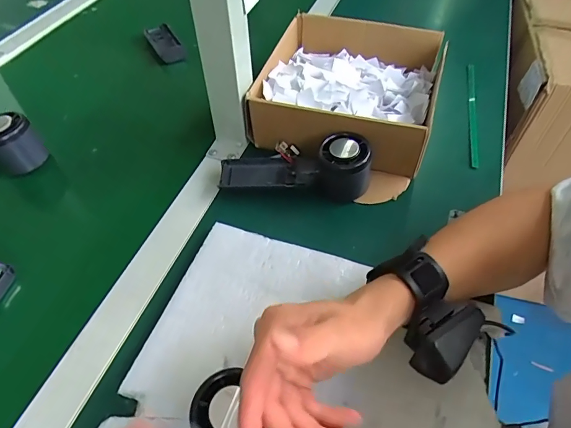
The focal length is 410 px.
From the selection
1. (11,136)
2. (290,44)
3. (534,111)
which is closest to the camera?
(11,136)

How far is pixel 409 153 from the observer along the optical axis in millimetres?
437

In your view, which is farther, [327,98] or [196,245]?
[327,98]

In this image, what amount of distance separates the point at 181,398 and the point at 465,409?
0.22m

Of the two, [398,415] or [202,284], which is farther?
[202,284]

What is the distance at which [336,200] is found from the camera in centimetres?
44.7

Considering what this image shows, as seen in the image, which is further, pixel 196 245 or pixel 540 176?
pixel 540 176

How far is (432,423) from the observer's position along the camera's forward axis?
0.30m

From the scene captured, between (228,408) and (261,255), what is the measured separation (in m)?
0.16

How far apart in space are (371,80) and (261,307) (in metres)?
0.31

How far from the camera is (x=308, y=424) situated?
24.5 centimetres

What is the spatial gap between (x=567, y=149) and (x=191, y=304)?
2.502ft

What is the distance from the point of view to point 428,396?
311 millimetres

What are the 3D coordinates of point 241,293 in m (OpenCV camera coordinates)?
(-0.040, 0.074, 0.376)

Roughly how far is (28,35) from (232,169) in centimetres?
46.6

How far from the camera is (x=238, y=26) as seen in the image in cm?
40.1

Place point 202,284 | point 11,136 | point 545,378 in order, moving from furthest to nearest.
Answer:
point 545,378 > point 11,136 > point 202,284

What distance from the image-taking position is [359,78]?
0.51 meters

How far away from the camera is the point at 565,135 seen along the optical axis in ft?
2.45

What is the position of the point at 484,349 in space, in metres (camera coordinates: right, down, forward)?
(0.166, 0.113, 0.339)

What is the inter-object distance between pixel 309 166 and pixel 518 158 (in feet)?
1.82

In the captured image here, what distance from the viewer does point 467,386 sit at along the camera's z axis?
1.033 feet

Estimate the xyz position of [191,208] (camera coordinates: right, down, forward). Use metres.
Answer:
(-0.101, -0.006, 0.439)
